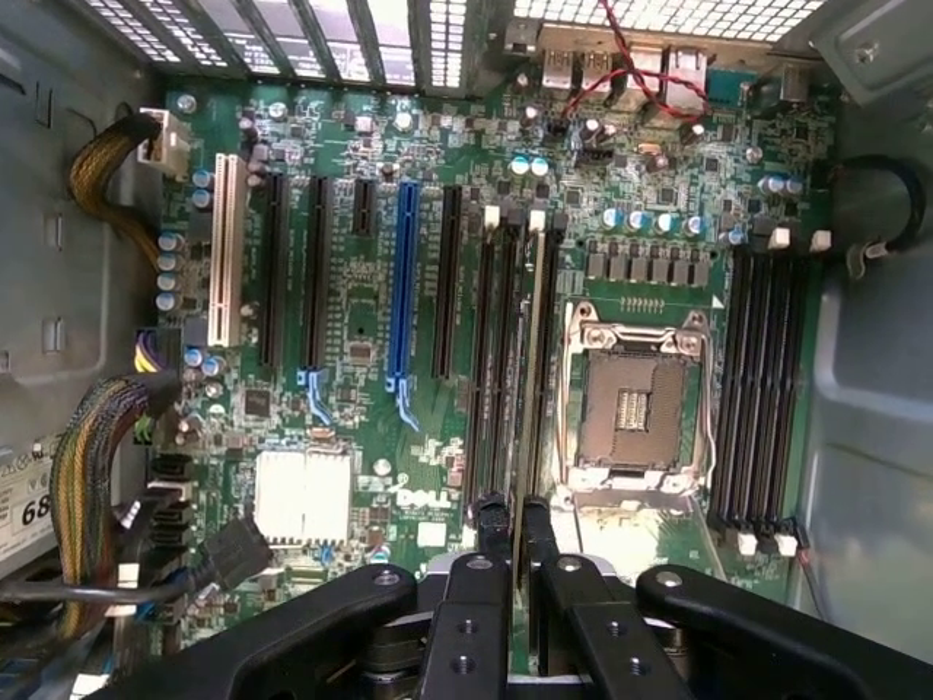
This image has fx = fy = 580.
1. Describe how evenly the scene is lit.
Unevenly, with some bright glare
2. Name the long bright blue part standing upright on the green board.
An expansion card slot
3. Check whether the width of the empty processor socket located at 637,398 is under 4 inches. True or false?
true
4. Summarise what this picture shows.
A black robotic gripper holds a thin upright board over a green Dell motherboard inside an open metal computer case.
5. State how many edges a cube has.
A cube has 12 edges.
